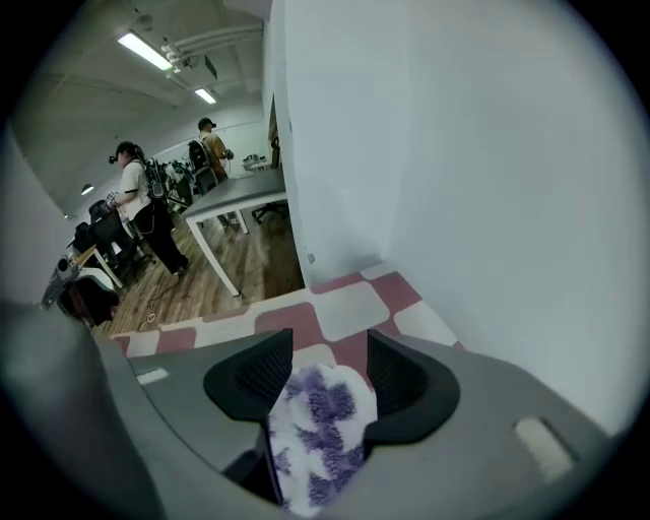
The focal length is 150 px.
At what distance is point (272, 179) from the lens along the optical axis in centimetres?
110.0

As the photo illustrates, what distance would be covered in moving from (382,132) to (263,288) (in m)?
1.276

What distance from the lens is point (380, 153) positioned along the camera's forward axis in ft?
0.727

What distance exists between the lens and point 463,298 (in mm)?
163

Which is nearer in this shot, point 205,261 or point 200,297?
point 200,297

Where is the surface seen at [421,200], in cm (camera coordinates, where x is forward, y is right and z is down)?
(20.9, 14.7, -8.5)

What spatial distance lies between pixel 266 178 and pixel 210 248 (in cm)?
72.3

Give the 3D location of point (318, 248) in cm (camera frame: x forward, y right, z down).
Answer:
(30.1, -1.8, -1.4)

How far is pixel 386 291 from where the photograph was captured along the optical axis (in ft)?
0.682

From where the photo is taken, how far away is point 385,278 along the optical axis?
22.8 centimetres

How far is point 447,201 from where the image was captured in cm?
16.8

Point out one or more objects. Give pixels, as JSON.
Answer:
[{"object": "towel", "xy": [320, 427]}]

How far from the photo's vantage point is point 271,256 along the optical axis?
5.049 ft

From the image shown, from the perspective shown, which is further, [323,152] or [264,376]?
[323,152]

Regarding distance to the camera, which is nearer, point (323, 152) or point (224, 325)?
point (224, 325)

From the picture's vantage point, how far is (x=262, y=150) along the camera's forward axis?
3.993 m

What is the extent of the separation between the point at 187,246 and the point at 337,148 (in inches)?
107.84

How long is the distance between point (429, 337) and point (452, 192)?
0.184 metres
